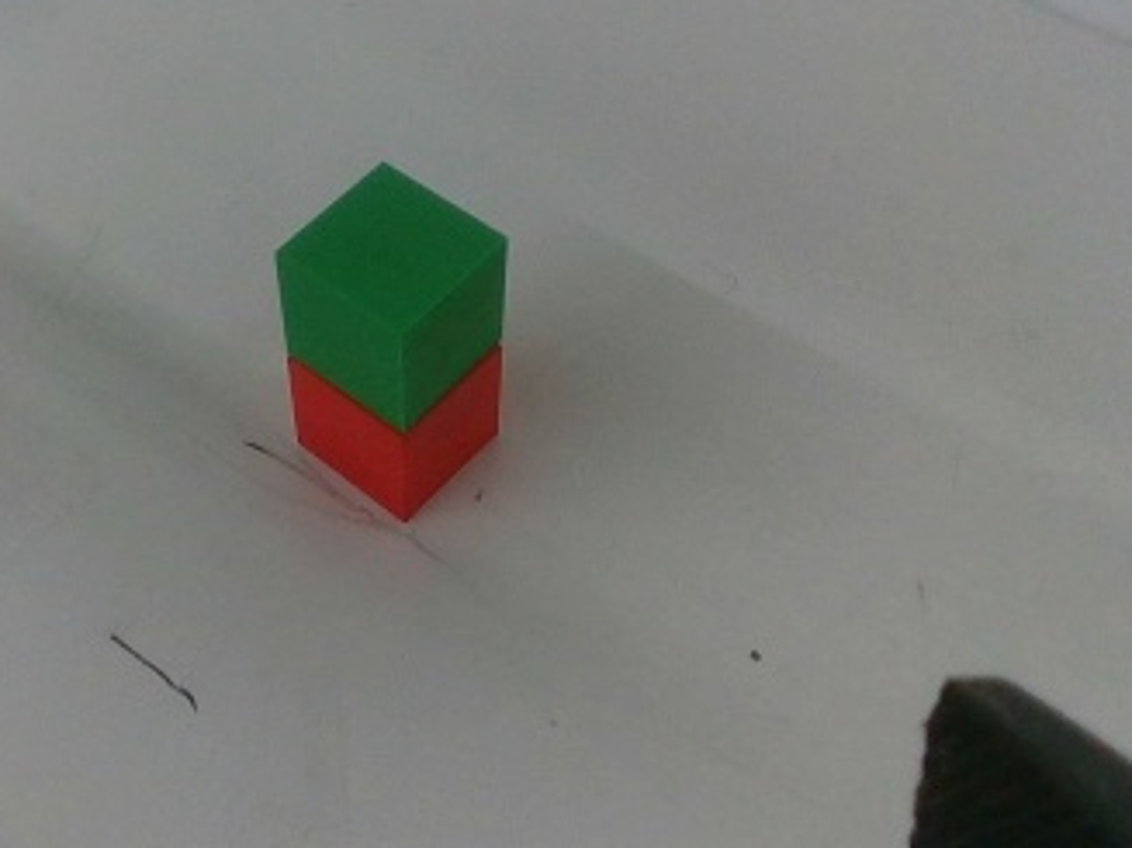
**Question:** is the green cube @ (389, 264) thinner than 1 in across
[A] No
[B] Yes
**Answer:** [A] No

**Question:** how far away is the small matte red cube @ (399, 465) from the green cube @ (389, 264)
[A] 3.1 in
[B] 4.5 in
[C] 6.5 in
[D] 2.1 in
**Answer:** [A] 3.1 in

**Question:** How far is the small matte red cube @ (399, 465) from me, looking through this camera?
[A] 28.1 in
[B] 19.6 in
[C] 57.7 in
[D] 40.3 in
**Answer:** [B] 19.6 in

